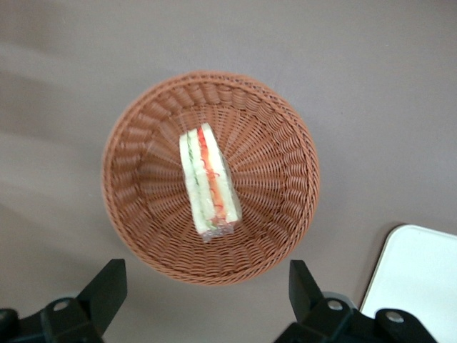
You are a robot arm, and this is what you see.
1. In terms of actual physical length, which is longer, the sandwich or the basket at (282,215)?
The basket.
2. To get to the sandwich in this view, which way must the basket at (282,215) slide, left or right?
Left.
